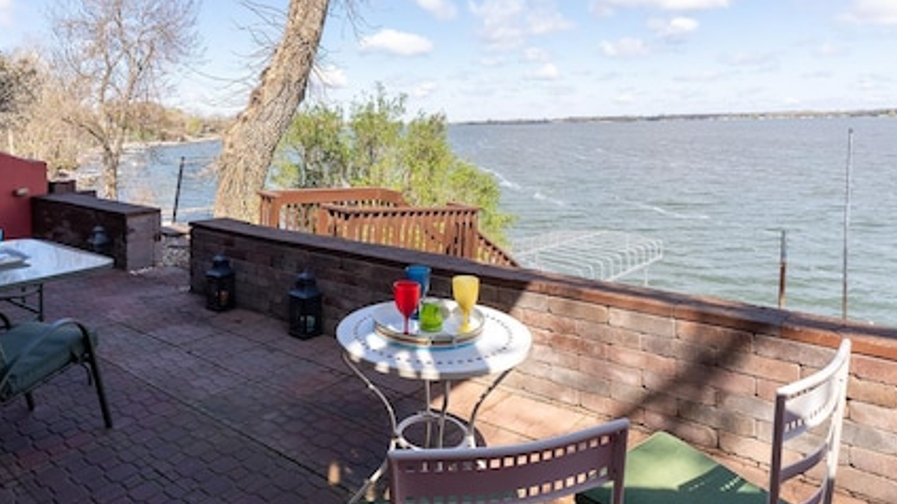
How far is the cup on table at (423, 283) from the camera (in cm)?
267.6
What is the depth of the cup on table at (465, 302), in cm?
243.8
